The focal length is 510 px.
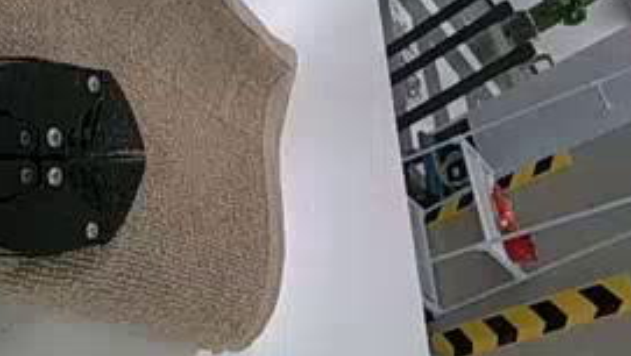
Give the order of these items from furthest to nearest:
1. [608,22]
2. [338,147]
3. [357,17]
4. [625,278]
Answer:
[608,22]
[625,278]
[357,17]
[338,147]

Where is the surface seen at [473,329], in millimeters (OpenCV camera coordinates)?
(635, 607, 2063)

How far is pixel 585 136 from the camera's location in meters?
2.160

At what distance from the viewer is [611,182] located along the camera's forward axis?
198.7 centimetres

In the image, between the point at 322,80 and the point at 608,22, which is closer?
the point at 322,80

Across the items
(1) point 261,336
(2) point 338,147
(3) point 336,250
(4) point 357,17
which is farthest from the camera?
(4) point 357,17

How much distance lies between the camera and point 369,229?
401 mm

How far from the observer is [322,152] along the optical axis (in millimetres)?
400

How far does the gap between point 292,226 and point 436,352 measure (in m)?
2.017

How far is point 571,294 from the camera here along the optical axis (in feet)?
6.115

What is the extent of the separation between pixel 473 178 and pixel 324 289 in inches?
69.93

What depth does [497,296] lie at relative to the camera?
6.693 ft

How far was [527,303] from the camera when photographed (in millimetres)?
1955

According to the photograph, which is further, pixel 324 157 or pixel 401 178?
pixel 401 178

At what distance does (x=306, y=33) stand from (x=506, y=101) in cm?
233.9

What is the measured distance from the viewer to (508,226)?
76.40 inches

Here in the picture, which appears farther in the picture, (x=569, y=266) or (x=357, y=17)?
(x=569, y=266)

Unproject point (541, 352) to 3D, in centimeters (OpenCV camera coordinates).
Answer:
(91.7, 70.9, 208.8)

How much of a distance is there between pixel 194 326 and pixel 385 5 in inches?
166.79

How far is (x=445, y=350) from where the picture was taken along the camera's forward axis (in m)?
2.131

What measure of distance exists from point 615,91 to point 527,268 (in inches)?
34.55

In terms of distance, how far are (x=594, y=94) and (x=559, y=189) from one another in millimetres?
485

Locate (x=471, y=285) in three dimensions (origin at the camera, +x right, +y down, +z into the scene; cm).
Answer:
(64.8, 44.4, 213.2)
